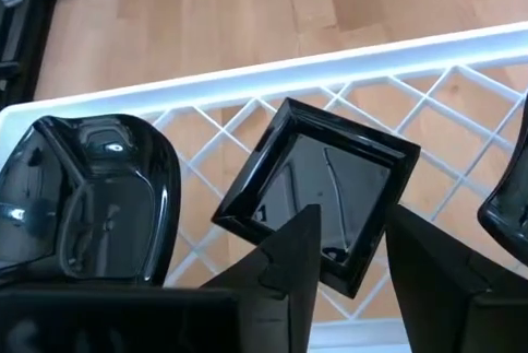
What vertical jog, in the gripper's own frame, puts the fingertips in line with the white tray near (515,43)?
5.0 centimeters up
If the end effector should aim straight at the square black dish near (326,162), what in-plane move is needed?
0.6 centimeters to the left; 0.2 centimeters up
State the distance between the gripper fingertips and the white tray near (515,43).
13.1 centimeters
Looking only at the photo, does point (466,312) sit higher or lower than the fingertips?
lower
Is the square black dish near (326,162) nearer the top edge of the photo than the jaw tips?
yes
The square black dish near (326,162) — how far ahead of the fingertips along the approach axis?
4.6 centimeters
